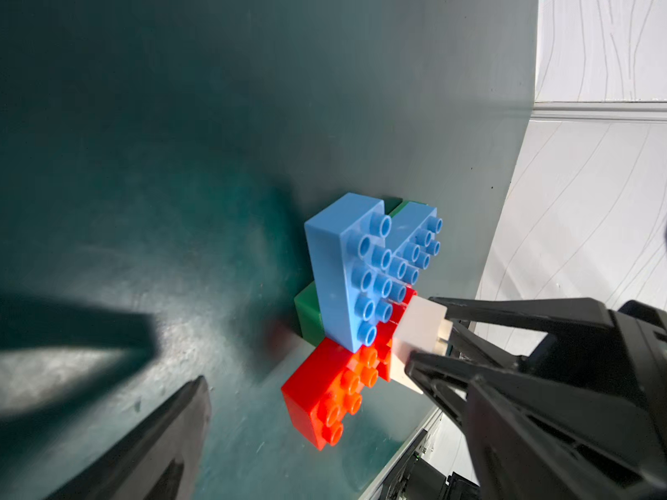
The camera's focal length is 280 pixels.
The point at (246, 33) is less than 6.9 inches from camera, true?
Yes
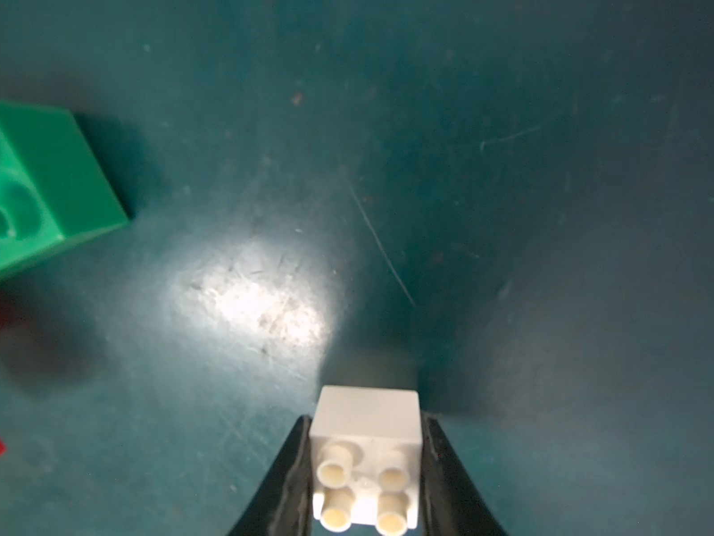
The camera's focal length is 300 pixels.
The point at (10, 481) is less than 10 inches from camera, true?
Yes
